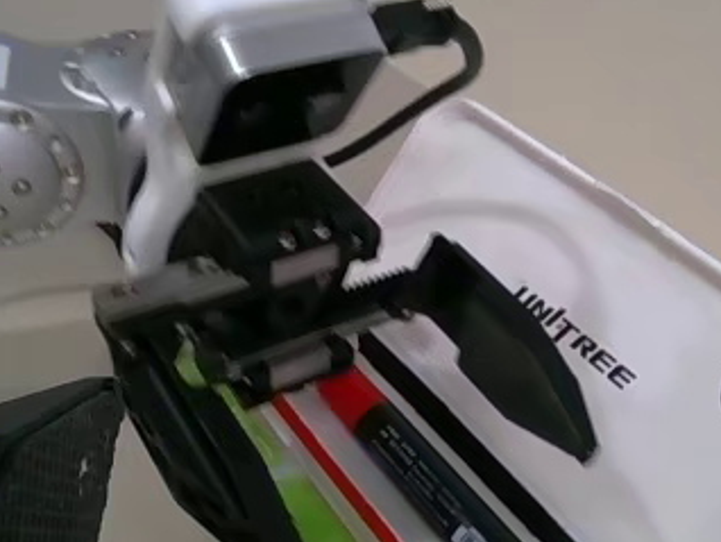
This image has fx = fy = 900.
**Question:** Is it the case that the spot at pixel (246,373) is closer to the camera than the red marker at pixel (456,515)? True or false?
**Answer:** true

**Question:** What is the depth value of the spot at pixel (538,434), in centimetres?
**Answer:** about 23.1cm

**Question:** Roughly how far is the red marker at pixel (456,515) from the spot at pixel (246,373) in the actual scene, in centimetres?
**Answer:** about 8.3cm

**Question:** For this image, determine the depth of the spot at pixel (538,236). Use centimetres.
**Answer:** about 30.4cm

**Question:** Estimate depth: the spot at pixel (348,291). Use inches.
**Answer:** about 9.5in

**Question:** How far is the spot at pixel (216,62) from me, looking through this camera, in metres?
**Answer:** about 0.180m

